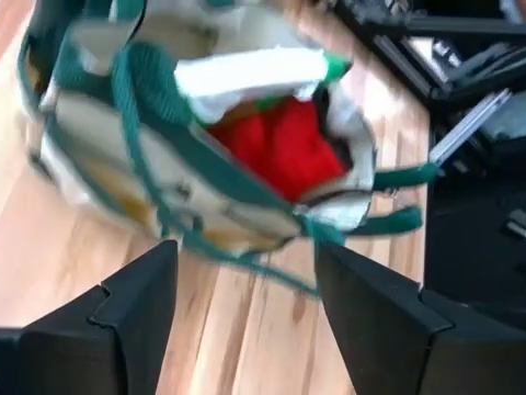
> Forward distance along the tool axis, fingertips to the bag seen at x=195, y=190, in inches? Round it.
3 in more.
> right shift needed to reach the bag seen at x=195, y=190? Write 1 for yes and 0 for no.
0
